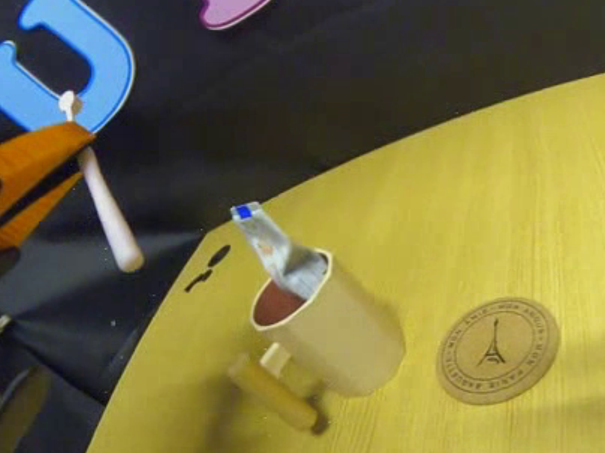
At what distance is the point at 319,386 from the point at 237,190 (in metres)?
0.55

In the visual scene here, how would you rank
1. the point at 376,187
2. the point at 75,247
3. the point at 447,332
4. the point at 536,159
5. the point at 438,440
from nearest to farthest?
the point at 438,440 < the point at 447,332 < the point at 536,159 < the point at 376,187 < the point at 75,247

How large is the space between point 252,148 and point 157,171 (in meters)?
0.18

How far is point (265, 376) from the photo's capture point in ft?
1.06

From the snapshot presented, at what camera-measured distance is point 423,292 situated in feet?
1.33

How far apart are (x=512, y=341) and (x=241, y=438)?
0.903ft

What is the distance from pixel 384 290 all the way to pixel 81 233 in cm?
68.5

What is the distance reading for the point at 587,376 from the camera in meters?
0.23

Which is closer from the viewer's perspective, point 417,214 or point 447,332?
point 447,332

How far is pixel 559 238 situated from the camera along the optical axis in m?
0.35

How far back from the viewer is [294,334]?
0.32 metres

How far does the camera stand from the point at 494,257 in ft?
1.24

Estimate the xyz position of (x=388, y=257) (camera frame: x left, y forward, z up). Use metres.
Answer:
(-0.087, 0.485, -0.036)

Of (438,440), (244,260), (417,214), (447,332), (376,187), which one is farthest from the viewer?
(244,260)

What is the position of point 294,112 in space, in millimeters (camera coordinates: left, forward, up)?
(21, 722, 197)

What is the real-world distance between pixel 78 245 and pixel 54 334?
25.7cm

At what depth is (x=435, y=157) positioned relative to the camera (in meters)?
0.61

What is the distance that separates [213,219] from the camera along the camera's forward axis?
3.009 feet

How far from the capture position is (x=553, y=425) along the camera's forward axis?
22.2 cm

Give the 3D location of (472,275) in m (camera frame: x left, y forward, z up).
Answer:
(-0.140, 0.378, -0.044)

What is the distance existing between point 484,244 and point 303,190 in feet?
1.47

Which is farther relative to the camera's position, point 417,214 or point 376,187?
point 376,187
